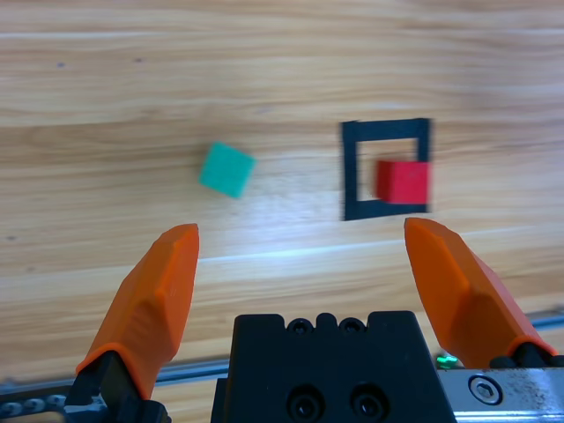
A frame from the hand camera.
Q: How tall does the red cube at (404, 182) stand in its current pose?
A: 4.0 centimetres
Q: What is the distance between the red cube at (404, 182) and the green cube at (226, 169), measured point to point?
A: 16.7 centimetres
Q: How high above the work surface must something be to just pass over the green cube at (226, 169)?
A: 4.1 centimetres
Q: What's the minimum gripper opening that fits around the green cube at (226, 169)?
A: 3.9 centimetres
